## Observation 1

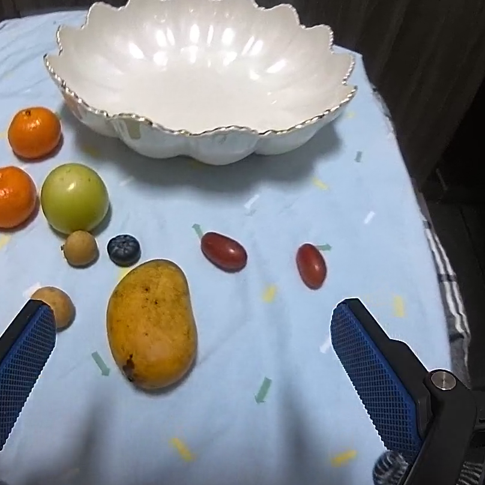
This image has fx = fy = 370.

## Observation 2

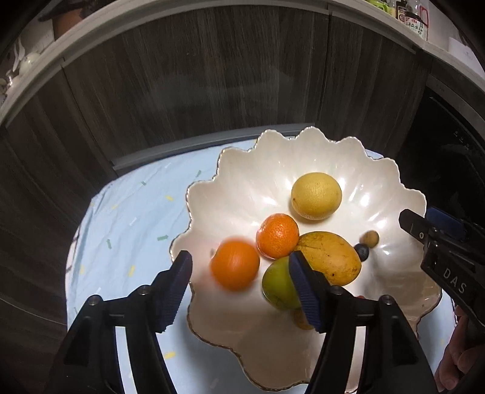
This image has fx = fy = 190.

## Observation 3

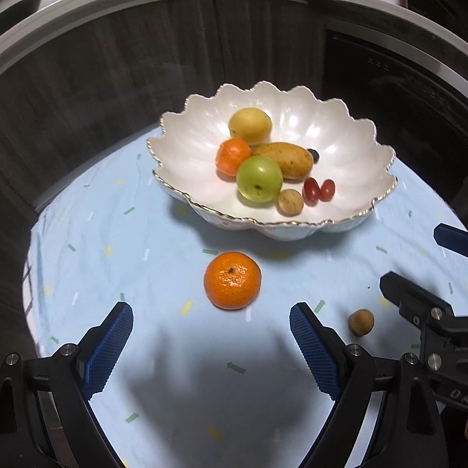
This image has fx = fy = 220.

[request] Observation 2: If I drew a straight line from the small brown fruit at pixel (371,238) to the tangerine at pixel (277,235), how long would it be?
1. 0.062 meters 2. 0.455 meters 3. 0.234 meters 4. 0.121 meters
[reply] 4
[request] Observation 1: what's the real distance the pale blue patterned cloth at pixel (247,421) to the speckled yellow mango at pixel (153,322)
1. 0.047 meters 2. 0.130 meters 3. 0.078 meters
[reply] 3
